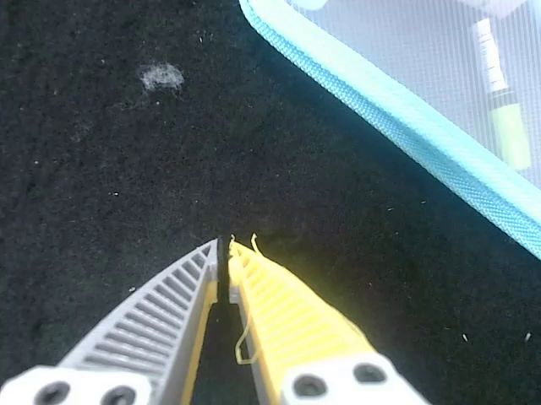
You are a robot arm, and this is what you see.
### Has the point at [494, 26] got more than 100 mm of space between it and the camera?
yes

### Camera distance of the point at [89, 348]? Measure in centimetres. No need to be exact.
8 cm

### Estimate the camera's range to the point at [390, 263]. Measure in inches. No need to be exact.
6 in

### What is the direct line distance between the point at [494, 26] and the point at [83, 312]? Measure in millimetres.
205 mm

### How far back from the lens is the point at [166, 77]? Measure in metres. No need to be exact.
0.15 m

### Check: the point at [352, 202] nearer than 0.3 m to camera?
yes

